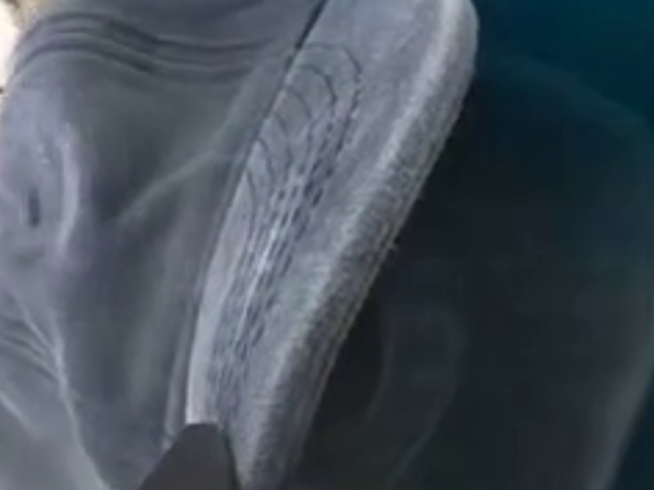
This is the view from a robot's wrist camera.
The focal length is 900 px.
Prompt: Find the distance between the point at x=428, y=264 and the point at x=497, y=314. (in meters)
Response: Approximately 0.014 m

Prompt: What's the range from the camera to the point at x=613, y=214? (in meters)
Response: Approximately 0.154 m

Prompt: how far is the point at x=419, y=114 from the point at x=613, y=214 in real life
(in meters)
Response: Approximately 0.069 m

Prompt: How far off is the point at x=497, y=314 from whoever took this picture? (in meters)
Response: Approximately 0.144 m

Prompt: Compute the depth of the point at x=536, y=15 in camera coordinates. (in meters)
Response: Approximately 0.196 m

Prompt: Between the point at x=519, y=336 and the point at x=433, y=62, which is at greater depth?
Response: The point at x=519, y=336

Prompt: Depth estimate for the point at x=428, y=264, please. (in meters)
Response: Approximately 0.140 m

